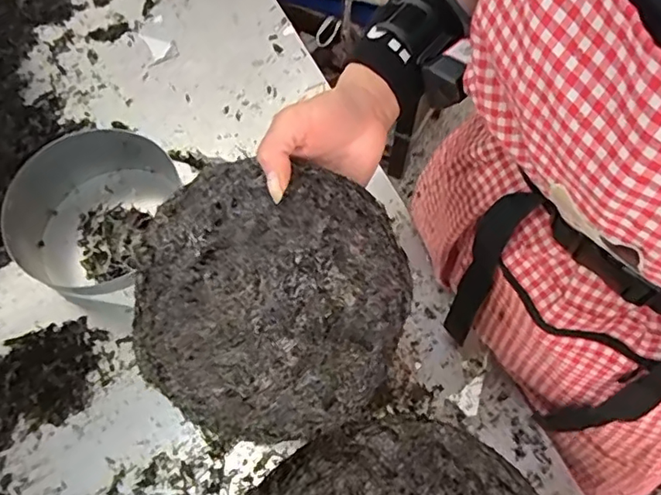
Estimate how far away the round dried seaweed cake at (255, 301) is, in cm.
39.5
